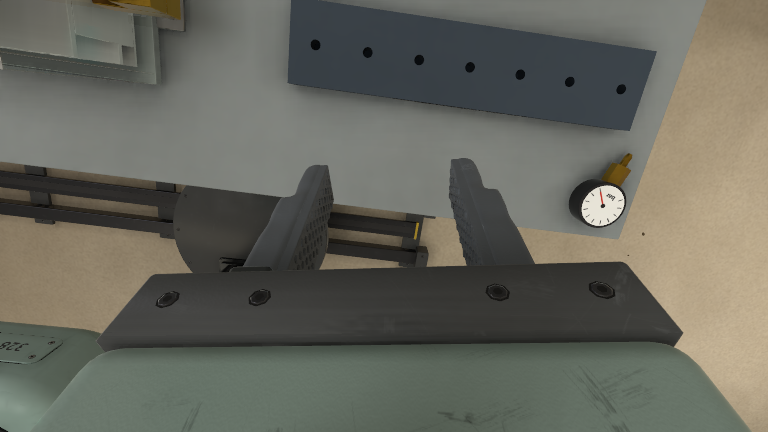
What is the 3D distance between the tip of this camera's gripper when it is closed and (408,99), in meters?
0.133

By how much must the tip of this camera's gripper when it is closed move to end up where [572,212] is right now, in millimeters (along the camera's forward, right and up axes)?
(152, 172, -14)

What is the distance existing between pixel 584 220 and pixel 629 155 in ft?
0.216

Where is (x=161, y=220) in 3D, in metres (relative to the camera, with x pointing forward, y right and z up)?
(1.136, -0.743, -0.015)

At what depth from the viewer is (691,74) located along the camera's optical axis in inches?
40.43

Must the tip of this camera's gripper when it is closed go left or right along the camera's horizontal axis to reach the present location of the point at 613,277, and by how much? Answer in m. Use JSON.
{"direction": "right", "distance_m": 0.045}

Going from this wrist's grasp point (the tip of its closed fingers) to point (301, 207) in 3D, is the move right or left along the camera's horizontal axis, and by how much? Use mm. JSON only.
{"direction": "left", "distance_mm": 34}

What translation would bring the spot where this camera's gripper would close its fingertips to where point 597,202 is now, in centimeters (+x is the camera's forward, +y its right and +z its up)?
(13.6, 18.5, -0.5)

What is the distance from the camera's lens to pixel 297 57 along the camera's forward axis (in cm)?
26.2

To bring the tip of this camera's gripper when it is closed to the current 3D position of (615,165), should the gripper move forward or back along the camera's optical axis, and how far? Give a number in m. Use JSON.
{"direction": "forward", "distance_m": 0.134}

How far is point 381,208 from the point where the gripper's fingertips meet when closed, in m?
0.157

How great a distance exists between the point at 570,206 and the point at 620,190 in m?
0.040

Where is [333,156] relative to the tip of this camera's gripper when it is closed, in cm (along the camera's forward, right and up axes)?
(14.2, -4.8, 3.6)

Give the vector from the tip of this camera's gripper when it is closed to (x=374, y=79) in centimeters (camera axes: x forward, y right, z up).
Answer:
(10.4, -1.0, 9.0)

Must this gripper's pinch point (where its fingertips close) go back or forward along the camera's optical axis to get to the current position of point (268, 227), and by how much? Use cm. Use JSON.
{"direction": "back", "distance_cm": 4.5}

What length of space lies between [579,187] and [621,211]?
0.133 feet

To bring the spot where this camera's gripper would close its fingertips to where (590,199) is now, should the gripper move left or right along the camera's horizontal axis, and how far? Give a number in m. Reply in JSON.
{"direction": "right", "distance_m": 0.178}

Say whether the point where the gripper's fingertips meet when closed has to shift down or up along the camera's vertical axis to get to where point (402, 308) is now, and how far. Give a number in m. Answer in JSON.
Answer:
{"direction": "down", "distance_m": 0.036}

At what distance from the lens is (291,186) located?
12.32 inches

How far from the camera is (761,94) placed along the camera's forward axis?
1045 millimetres
